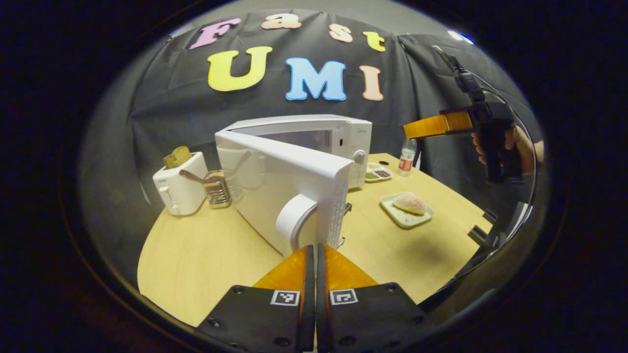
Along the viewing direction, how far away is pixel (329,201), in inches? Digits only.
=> 5.2
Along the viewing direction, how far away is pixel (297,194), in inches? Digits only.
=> 6.3
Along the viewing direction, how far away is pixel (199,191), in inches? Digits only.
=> 17.3
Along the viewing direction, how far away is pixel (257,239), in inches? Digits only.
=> 13.8
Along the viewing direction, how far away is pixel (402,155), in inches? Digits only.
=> 25.3
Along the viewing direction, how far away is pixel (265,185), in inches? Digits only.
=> 8.0
